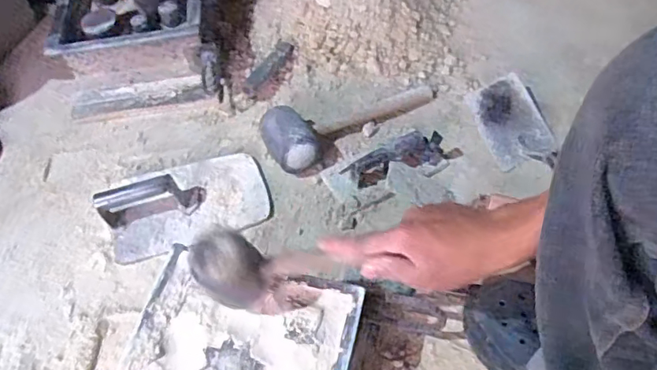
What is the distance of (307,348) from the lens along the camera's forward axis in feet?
1.741

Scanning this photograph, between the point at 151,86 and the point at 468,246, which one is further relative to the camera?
the point at 151,86

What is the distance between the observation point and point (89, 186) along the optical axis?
83.2 centimetres

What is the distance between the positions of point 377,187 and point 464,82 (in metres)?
0.275

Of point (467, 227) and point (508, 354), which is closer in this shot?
point (467, 227)

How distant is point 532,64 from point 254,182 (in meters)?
0.539

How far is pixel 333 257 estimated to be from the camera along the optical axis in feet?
1.625

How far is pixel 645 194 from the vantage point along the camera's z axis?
213 millimetres

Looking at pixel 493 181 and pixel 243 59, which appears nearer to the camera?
pixel 493 181

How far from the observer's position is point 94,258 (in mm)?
760

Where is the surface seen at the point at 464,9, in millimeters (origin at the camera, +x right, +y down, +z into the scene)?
(257, -332, 1009)

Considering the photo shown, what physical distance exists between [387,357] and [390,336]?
25 millimetres

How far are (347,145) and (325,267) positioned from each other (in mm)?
369

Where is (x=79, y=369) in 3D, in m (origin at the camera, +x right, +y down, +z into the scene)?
(-0.313, 0.232, 0.669)

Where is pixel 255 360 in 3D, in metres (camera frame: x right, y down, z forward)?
(-0.072, 0.174, 0.530)

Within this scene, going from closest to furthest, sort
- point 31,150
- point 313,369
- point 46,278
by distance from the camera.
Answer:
point 313,369 < point 46,278 < point 31,150

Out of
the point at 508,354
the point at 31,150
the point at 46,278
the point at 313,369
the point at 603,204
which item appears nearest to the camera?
the point at 603,204

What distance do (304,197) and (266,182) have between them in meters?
0.063

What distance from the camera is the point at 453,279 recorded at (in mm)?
446

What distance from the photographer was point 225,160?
2.696 ft

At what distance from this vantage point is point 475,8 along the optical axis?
3.347 ft

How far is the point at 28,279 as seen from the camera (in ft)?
2.467

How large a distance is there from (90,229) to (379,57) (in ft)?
1.771
